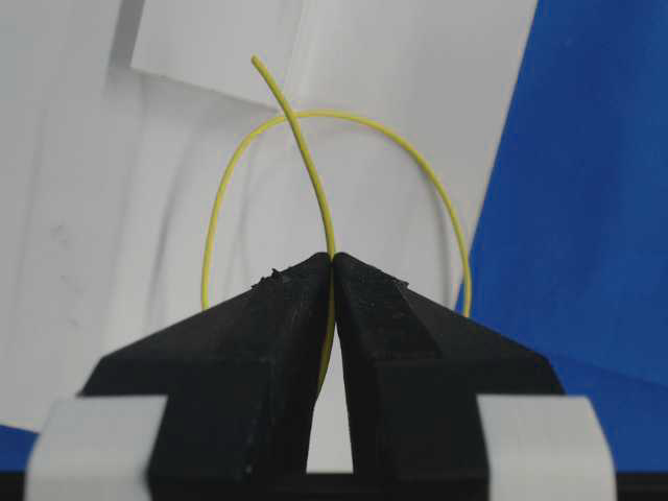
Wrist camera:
### So which is further, the surface at 534,402 or the surface at 640,295?
The surface at 640,295.

### So which is further, the surface at 620,94 or the surface at 578,481?
The surface at 620,94.

### Work out how far the surface at 143,354 is from the camera's viewpoint. Round it.
3 inches.

### What's the as-the-crow-flies distance from the surface at 402,453 to the surface at 620,94? Round it.
10 inches.

